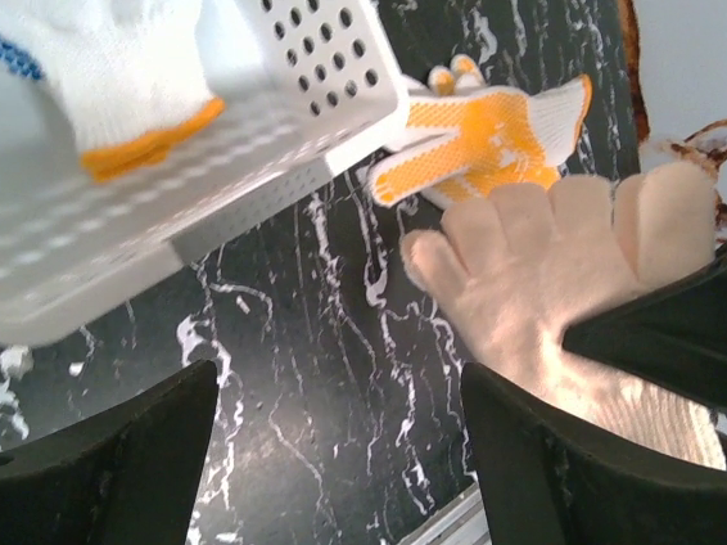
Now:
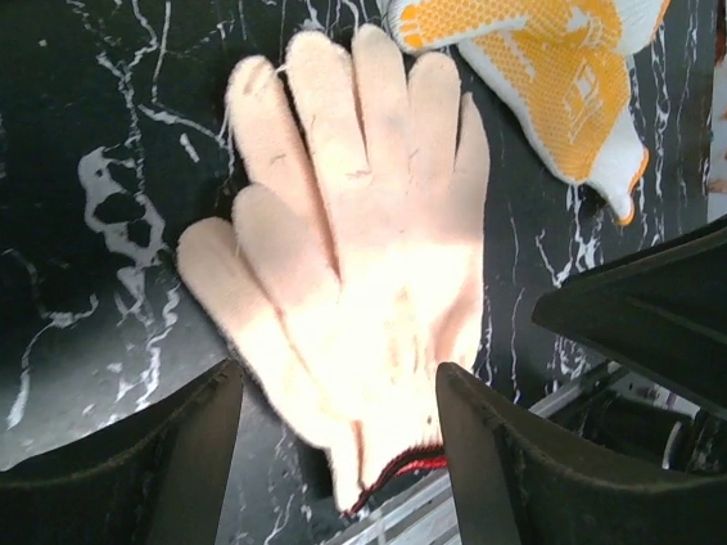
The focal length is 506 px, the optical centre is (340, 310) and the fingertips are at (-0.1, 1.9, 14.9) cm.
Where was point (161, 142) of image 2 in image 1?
[225, 304]
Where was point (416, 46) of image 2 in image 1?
[389, 201]
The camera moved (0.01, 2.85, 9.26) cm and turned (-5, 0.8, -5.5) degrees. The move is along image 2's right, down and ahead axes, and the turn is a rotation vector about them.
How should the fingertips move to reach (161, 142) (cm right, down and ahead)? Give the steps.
Same point in image 1: (225, 304)
Lens distortion: small
Corrected for the turn = (225, 304) rotated by (5, -0.8, 5.5) degrees = (220, 248)
Shift in y = 248 - 142 = 106 px
Pixels from centre = 248 - 310 = -62 px
Depth = (focal length * move down - pixels from centre * move ahead) / shift = (506 * 2.85 - (-62) * 9.26) / 106 = (1442.1 - (-574.12)) / 106 = 2016.22 / 106 = 19.0 cm
Right of the camera = (x - centre x) * depth / focal length = (161 - 340) * 19.0 / 506 = -6.7 cm
Down from the camera = (y - centre y) * depth / focal length = (142 - 310) * 19.0 / 506 = -6.3 cm
From the fingertips = (right, down, depth) - fingertips = (-6.7, -6.3, 19.0) - (-0.1, 1.9, 14.9) = (-6.6, -8.2, 4.1) cm
Between the fingers? no
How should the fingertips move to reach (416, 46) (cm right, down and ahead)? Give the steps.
Same point in image 1: (389, 201)
Lens distortion: small
Corrected for the turn = (389, 201) rotated by (5, -0.8, 5.5) degrees = (395, 159)
Shift in y = 159 - 46 = 113 px
Pixels from centre = 159 - 310 = -151 px
Depth = (focal length * move down - pixels from centre * move ahead) / shift = (506 * 2.85 - (-151) * 9.26) / 113 = (1442.1 - (-1398.26)) / 113 = 2840.36 / 113 = 25.1 cm
Right of the camera = (x - centre x) * depth / focal length = (416 - 340) * 25.1 / 506 = 3.8 cm
Down from the camera = (y - centre y) * depth / focal length = (46 - 310) * 25.1 / 506 = -13.1 cm
From the fingertips = (right, down, depth) - fingertips = (3.8, -13.1, 25.1) - (-0.1, 1.9, 14.9) = (3.9, -15.0, 10.2) cm
Between the fingers? no
